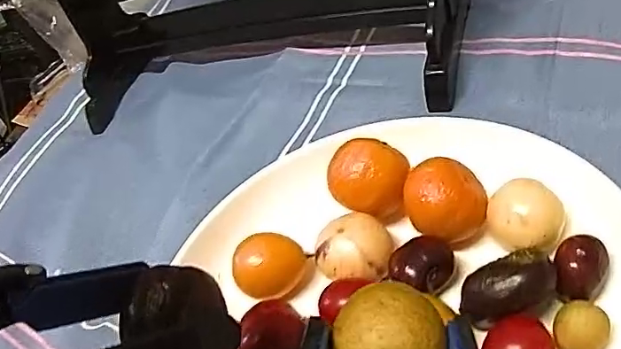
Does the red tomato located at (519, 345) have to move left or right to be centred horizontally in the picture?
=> left
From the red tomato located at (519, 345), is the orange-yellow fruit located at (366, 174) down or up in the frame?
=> up
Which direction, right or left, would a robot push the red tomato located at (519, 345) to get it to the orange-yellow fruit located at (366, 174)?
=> left
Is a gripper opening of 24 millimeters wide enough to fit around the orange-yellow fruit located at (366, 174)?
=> no
